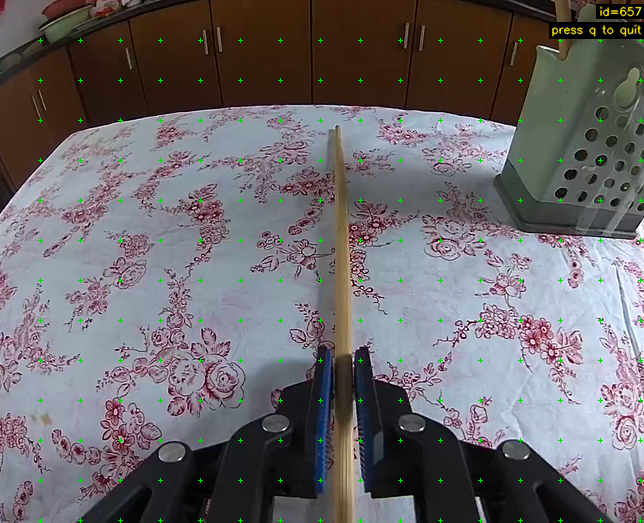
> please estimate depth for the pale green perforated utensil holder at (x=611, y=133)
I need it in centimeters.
11.9 cm.
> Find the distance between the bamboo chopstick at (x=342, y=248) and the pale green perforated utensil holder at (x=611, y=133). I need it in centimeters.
16.2 cm.
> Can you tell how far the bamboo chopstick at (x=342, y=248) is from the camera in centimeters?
16.4 cm.
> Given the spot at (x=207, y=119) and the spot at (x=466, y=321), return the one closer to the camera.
The spot at (x=466, y=321).
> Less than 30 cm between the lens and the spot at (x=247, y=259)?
Yes.
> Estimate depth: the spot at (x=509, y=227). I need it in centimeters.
18.0 cm.
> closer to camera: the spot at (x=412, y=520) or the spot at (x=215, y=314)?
The spot at (x=412, y=520).
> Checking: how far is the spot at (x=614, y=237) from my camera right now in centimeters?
17.8 cm.
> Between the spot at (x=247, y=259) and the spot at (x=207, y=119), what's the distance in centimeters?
17.5 cm.
